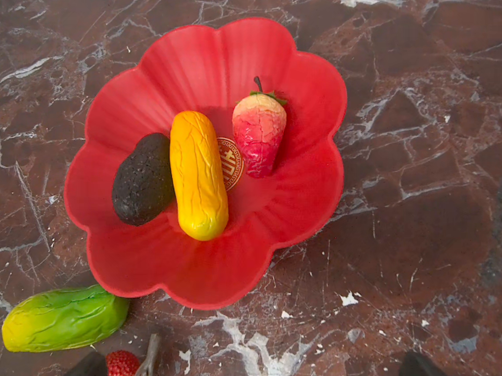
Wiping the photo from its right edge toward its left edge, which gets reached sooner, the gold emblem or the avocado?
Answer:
the gold emblem
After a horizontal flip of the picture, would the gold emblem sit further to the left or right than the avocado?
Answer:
left
